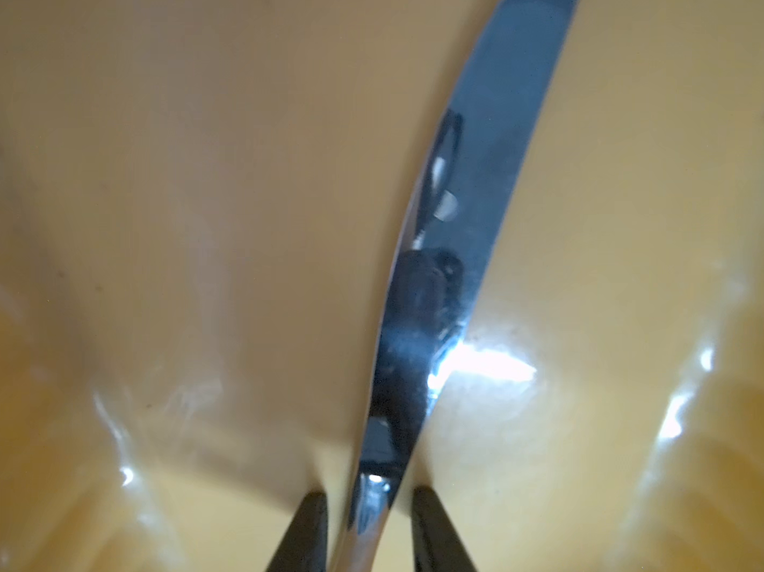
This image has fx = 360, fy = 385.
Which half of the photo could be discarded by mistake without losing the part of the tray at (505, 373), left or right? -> left
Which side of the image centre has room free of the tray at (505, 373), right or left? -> left
